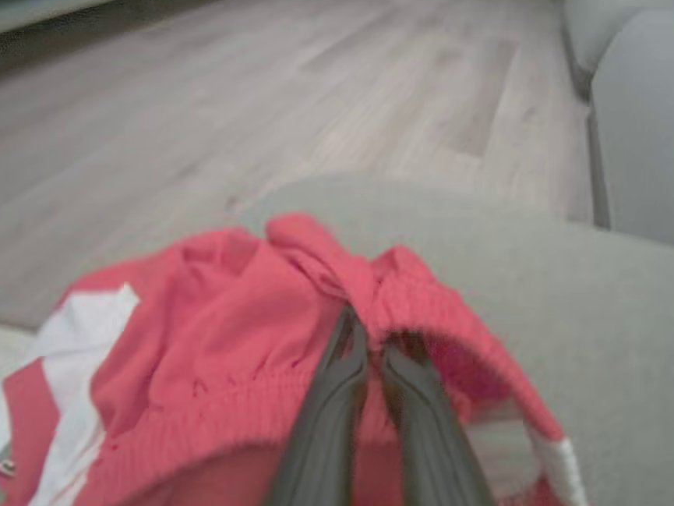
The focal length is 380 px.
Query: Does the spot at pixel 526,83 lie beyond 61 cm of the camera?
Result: Yes.
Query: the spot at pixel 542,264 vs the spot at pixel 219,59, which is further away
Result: The spot at pixel 219,59.
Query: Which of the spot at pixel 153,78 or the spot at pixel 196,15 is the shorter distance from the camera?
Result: The spot at pixel 153,78.
